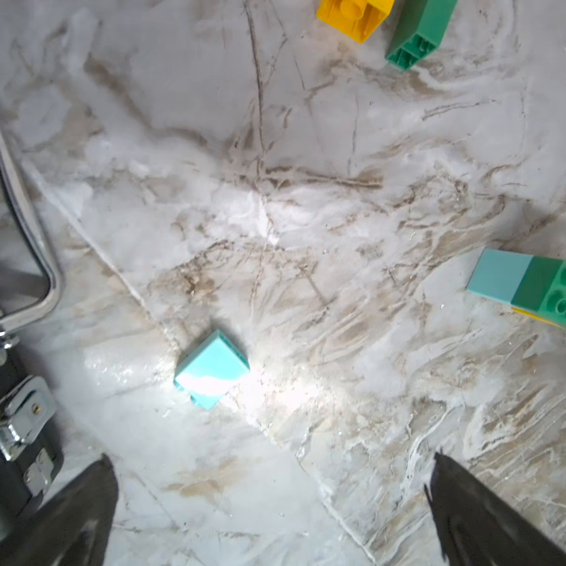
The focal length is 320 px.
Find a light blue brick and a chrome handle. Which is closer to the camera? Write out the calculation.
Light blue brick: pixel (212, 367), depth ≈ 20.4 cm
Chrome handle: pixel (21, 205), depth ≈ 17.7 cm
Depths: 17.7 < 20.4
Closer: chrome handle
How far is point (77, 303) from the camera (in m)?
0.20
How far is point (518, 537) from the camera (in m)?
0.06
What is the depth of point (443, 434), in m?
0.27
